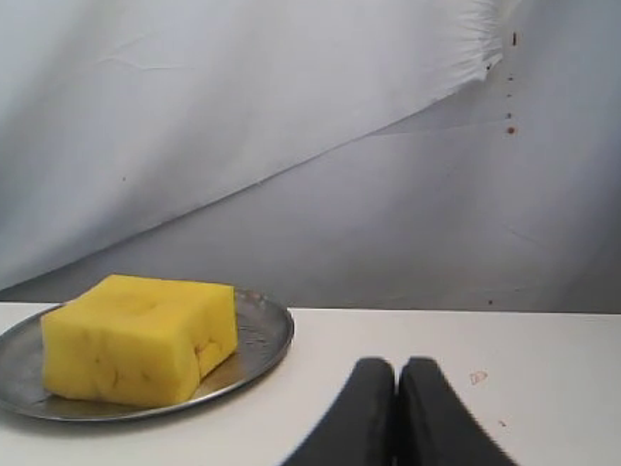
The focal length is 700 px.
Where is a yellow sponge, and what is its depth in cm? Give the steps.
Location: (137, 342)
Opposite edges: (43, 332), (233, 350)
Span in pixels = √((233 - 43)² + (350 - 332)²) = 191 px
Real span ≈ 15.3 cm
Depth = focal length × real span / span in pixels = 700 × 15.3 / 191 = 56.1 cm
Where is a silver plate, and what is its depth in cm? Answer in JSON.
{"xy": [12, 361], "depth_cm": 61.1}
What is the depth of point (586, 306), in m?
0.977
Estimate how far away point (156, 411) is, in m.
0.527
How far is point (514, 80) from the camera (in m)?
0.881
